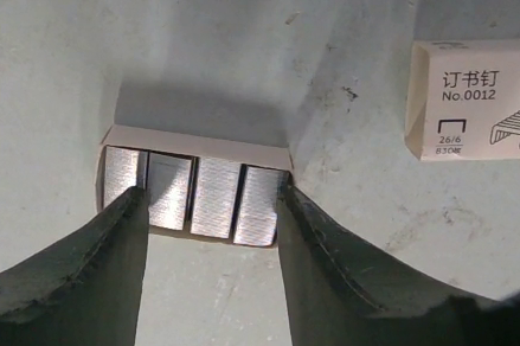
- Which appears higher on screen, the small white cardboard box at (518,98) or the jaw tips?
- the small white cardboard box at (518,98)
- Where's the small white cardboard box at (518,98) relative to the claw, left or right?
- right
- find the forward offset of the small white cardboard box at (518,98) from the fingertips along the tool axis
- approx. 0.7 centimeters
